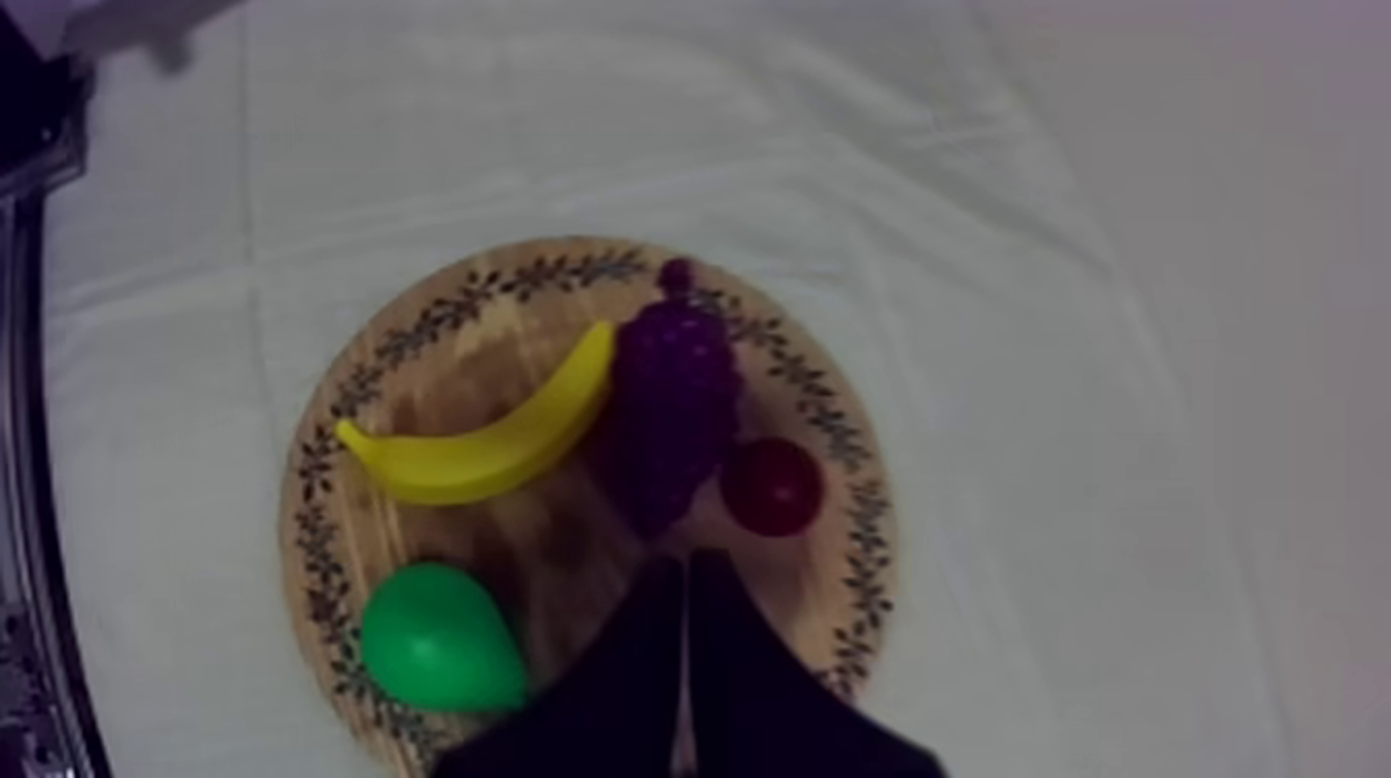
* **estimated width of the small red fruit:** 0.049 meters
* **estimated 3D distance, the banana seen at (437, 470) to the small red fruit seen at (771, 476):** 0.152 meters
